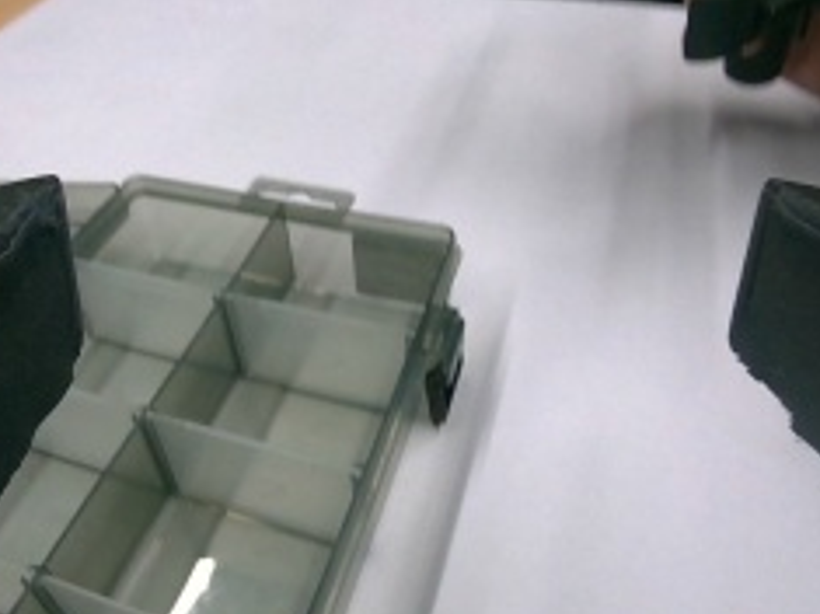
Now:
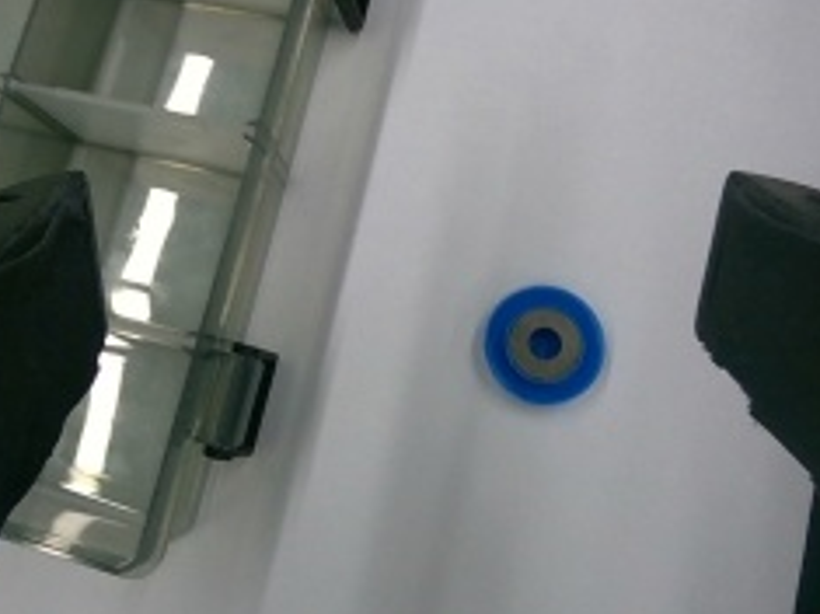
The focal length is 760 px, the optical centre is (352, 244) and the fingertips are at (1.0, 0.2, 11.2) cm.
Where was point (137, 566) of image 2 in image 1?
out of view
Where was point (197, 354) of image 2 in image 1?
out of view
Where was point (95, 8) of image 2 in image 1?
[213, 385]
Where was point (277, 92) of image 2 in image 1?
[380, 447]
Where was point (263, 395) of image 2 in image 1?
out of view
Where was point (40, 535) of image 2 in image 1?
out of view
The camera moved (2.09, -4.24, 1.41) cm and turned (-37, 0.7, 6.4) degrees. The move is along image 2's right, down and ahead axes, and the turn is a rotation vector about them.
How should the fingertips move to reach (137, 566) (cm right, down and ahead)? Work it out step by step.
In image 1: out of view, so can't triangulate
Estimated depth ≈ 15.7 cm
Right of the camera = (x - centre x) * depth / focal length = (137 - 352) * 15.7 / 760 = -4.4 cm
Down from the camera = (y - centre y) * depth / focal length = (566 - 244) * 15.7 / 760 = 6.7 cm
Offset = (right, down, depth) - fingertips = (-4.4, 6.7, 15.7) - (1.0, 0.2, 11.2) = (-5.4, 6.5, 4.5) cm
Between the fingers? no
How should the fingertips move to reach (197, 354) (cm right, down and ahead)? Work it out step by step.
In image 1: out of view, so can't triangulate
Estimated depth ≈ 16.3 cm
Right of the camera = (x - centre x) * depth / focal length = (197 - 352) * 16.3 / 760 = -3.3 cm
Down from the camera = (y - centre y) * depth / focal length = (354 - 244) * 16.3 / 760 = 2.4 cm
Offset = (right, down, depth) - fingertips = (-3.3, 2.4, 16.3) - (1.0, 0.2, 11.2) = (-4.3, 2.2, 5.1) cm
Between the fingers? no
